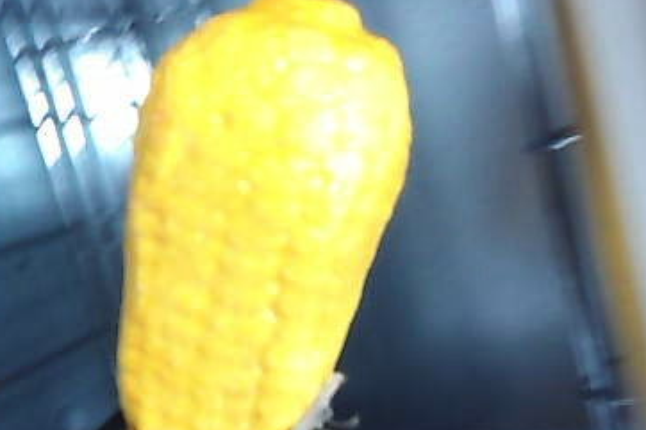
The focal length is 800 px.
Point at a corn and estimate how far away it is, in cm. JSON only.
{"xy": [273, 136], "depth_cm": 10.0}
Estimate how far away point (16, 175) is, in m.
0.253
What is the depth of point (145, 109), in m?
0.110
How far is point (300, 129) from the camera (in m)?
0.100
